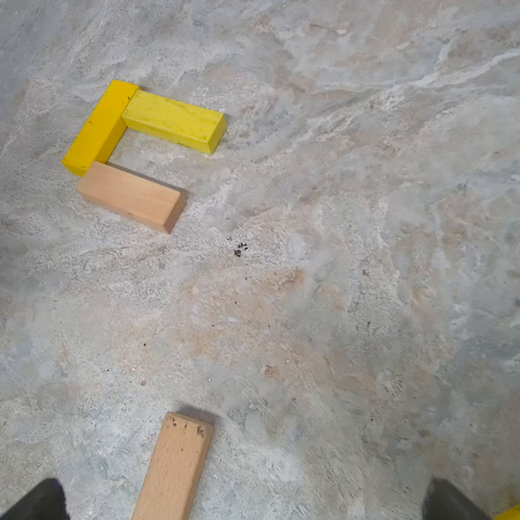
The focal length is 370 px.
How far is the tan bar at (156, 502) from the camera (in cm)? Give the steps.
Actual size ≈ 3.1 cm
Opposite edges: (138, 497), (189, 513)
Size in the image = sqrt((189 - 138)^2 + (513 - 497)^2) = 53 px
Depth = focal length * actual size / size in the image = 370 * 3.1 / 53 = 21.6 cm
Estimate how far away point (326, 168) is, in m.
0.282
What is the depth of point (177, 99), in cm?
33.9
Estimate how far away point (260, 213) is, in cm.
28.0
